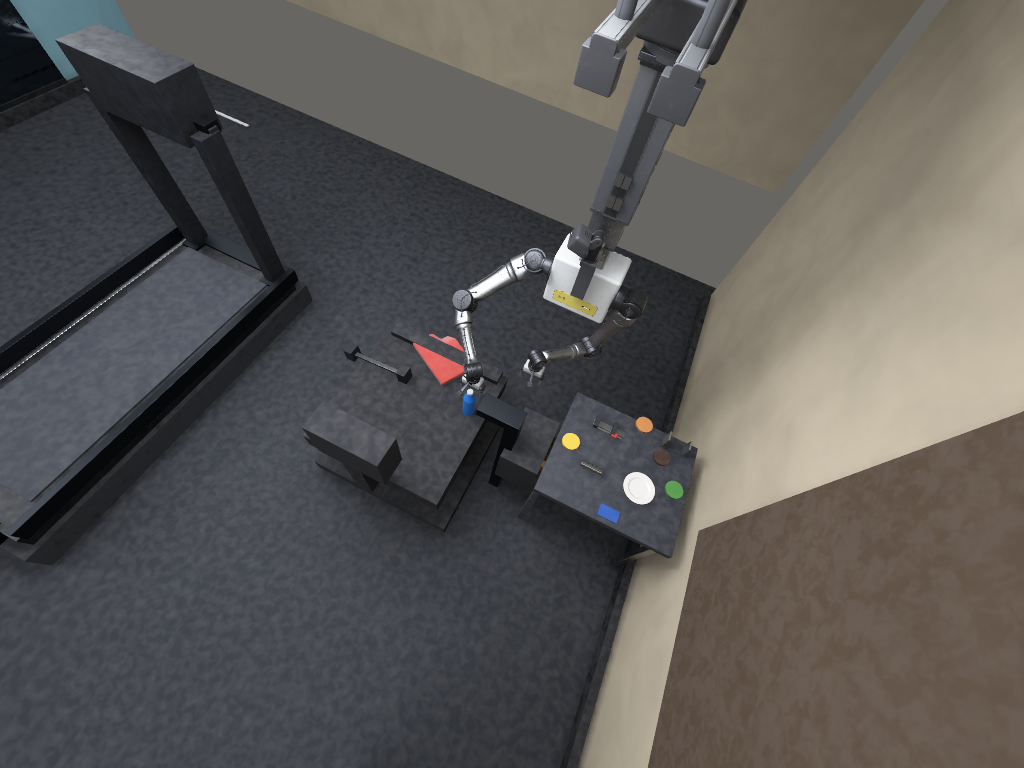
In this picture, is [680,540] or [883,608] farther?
[680,540]

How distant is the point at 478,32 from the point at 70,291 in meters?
4.779

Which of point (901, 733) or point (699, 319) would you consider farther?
point (699, 319)

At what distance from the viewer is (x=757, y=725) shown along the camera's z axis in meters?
1.128

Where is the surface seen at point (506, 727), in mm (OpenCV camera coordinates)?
(-28, 1771, 2183)

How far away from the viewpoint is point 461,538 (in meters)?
2.603

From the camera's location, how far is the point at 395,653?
227.5 cm

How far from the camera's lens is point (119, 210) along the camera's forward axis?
350.1 cm

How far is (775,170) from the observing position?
4.707 meters

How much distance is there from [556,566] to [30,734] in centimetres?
261.3

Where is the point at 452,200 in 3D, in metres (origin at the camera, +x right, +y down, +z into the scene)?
(-0.576, -1.777, 4.101)

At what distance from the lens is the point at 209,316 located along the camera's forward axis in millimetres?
2746

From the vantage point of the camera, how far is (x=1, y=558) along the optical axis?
7.382ft

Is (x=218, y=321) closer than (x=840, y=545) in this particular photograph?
No

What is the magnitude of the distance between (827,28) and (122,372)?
602.3cm

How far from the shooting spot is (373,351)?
2.521m

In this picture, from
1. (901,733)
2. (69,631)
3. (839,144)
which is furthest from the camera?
(839,144)

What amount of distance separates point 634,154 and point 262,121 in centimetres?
460.2

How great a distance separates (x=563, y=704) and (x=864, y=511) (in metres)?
1.910

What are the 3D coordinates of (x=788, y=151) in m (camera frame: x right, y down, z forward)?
(2.952, -2.482, 4.520)

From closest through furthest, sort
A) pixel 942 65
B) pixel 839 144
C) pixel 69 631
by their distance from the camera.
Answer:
pixel 942 65 → pixel 69 631 → pixel 839 144

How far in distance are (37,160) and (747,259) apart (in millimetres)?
5989

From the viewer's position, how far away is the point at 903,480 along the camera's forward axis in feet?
3.417
